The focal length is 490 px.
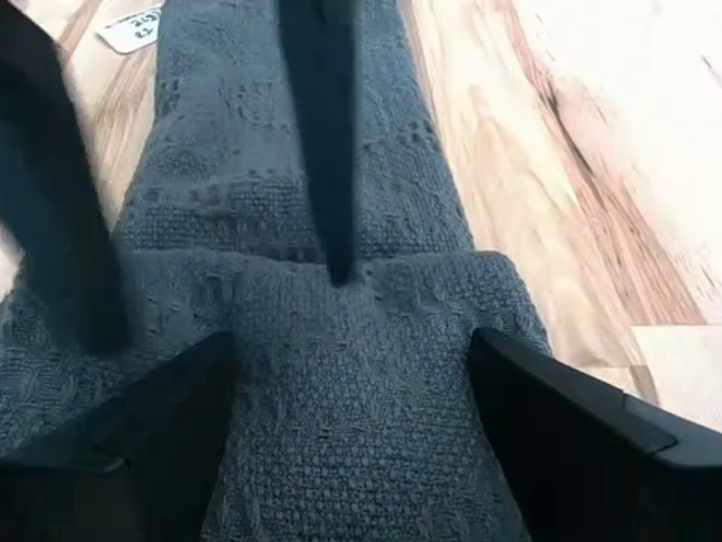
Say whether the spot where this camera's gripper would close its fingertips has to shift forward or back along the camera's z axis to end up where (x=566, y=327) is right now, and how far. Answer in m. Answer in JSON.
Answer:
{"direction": "forward", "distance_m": 0.029}

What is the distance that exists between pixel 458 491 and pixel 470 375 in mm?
25

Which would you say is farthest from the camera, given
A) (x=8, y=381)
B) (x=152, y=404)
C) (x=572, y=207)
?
(x=572, y=207)

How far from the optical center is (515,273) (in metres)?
0.122

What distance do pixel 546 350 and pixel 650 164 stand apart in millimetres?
101

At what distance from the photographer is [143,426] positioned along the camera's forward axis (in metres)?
0.060

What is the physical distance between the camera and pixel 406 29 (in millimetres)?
217

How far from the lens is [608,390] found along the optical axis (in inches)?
3.15

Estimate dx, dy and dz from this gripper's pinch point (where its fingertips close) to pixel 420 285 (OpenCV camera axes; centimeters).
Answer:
(1.4, -1.5, 1.0)

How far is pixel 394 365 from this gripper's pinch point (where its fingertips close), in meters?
0.008

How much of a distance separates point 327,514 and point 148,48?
209mm

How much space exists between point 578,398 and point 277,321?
62 mm

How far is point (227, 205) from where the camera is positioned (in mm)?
131

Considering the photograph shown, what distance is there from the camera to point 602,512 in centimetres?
6.9

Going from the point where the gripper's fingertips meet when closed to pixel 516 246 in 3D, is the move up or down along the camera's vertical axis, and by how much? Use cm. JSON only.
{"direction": "up", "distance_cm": 2.7}

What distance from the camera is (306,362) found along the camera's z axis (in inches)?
4.12

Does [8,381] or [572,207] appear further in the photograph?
[572,207]

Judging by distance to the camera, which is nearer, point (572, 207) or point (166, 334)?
point (166, 334)

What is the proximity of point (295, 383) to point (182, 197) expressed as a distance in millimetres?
65

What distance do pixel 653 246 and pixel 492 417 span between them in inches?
3.65

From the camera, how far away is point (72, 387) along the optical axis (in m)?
0.096

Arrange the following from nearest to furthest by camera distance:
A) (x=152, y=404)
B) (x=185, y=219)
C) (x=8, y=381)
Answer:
(x=152, y=404) → (x=8, y=381) → (x=185, y=219)

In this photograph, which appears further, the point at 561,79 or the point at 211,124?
the point at 561,79

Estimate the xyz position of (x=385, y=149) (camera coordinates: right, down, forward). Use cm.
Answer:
(0.8, -3.9, 15.8)

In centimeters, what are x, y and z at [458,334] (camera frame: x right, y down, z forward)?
(2.1, 1.4, 11.2)

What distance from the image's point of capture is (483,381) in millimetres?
101

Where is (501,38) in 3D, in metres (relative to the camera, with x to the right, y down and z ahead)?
(0.060, -0.101, 0.217)
